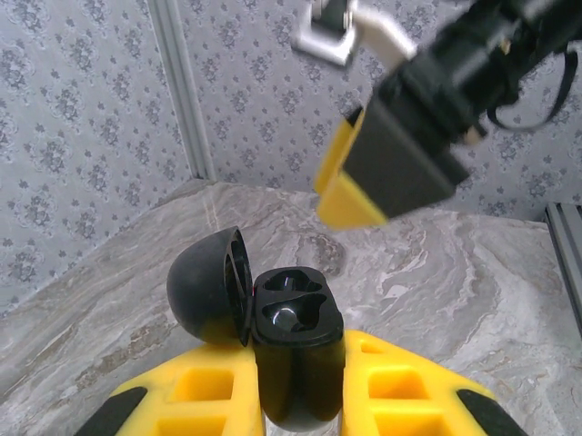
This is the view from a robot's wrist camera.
Assess if the charging case at <296, 312> is at a larger distance from the camera than the spot at pixel <203, 203>. no
Estimate the camera's range to the spot at pixel <374, 314>. Use m. No need to be exact. Leave out the unit. 0.45
Which is farther from the spot the photo was taken from, the spot at pixel <107, 262> or the spot at pixel <242, 364>? spot at pixel <107, 262>
